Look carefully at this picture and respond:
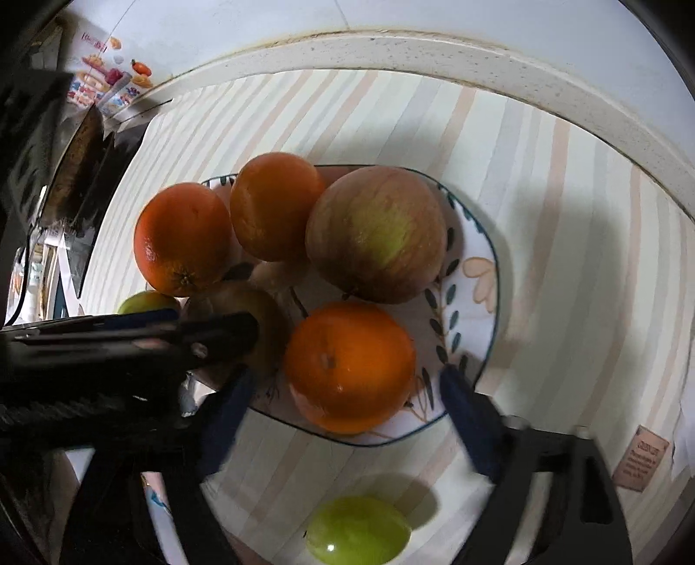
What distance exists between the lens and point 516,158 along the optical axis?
14.2cm

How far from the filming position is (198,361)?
0.085m

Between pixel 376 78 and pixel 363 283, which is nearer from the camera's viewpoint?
pixel 363 283

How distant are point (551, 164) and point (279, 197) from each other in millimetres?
185

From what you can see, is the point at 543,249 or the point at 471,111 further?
the point at 471,111

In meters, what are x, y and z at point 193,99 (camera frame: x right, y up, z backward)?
(-0.253, 0.325, -0.302)

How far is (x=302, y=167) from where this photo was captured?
126 millimetres

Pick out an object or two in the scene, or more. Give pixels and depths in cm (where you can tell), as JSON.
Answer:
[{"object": "green fruit", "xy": [358, 537]}, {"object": "orange", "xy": [350, 366], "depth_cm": 10.2}, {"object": "floral plate", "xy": [478, 268], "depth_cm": 12.1}, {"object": "striped table", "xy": [564, 217], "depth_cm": 12.6}, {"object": "bigger blotchy apple", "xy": [375, 234], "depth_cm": 9.6}]

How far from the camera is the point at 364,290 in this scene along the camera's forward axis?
0.369 ft

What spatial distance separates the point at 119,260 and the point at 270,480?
35.3 centimetres

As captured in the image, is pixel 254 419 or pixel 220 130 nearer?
pixel 254 419

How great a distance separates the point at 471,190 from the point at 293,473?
0.746 feet

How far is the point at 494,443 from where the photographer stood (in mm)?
64

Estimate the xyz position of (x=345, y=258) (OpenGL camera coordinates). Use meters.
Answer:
(0.000, 0.014, -0.102)

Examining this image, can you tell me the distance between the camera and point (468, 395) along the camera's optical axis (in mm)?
87

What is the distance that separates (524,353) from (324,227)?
128 mm

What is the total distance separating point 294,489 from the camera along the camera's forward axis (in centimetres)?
15.6

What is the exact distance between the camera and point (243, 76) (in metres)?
0.257
